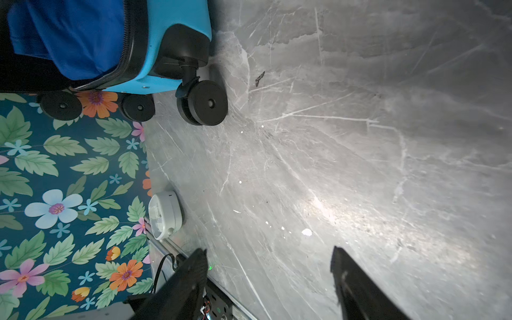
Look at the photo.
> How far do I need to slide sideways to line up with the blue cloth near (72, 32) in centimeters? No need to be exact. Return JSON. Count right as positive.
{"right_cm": -21}
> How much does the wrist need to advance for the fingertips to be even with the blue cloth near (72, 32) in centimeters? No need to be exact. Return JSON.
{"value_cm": 17}
